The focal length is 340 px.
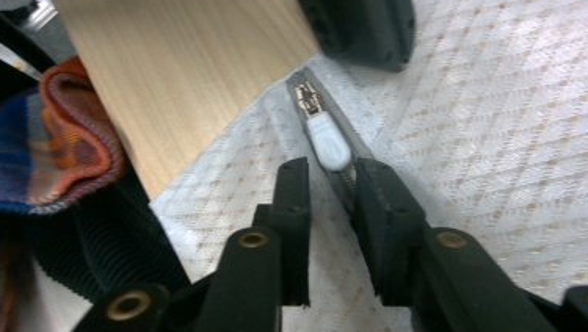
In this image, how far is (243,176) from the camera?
12.4cm

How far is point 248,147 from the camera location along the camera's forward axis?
12.5 centimetres

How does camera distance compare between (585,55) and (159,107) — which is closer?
(585,55)

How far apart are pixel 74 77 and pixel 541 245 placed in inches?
7.07

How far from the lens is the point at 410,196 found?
73mm

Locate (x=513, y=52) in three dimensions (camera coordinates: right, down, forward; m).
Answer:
(0.068, -0.035, 0.103)

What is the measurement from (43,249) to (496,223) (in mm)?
183

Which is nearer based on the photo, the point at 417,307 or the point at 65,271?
the point at 417,307

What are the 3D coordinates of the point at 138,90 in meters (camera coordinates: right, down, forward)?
(-0.064, -0.031, 0.142)

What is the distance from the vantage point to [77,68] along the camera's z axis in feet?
0.481

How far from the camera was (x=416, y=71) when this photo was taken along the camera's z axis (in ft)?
0.366

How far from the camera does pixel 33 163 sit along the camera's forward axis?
145mm

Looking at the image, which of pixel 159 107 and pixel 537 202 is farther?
pixel 159 107

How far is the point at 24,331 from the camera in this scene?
149mm

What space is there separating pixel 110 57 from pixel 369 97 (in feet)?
0.367

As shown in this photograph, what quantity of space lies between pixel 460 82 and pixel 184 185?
103mm

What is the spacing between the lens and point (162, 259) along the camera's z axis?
15.1 cm

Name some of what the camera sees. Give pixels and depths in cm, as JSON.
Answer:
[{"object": "plaid sleeve", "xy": [55, 135], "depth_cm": 17.0}]
